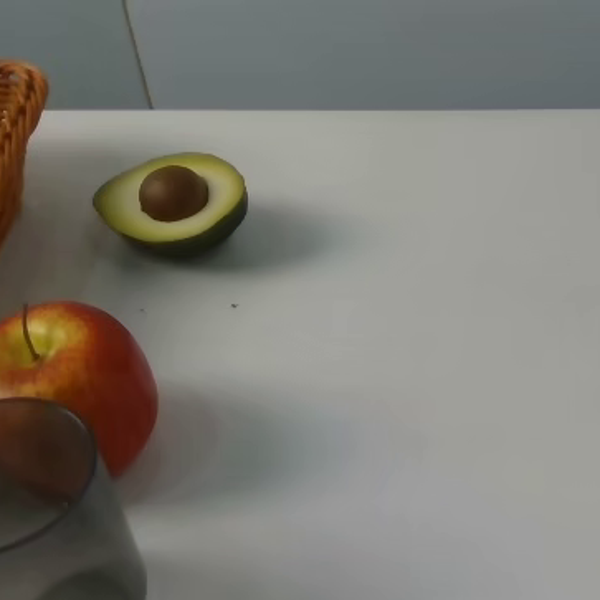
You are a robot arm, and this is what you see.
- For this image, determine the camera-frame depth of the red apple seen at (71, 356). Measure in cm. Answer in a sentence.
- The camera is separated from the red apple seen at (71, 356) by 42.0 cm.
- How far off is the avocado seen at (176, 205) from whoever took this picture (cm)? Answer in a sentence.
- The avocado seen at (176, 205) lies at roughly 54.1 cm from the camera.
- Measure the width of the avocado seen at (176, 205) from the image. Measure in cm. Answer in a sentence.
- A gripper closing on the avocado seen at (176, 205) needs an opening of about 7.2 cm.
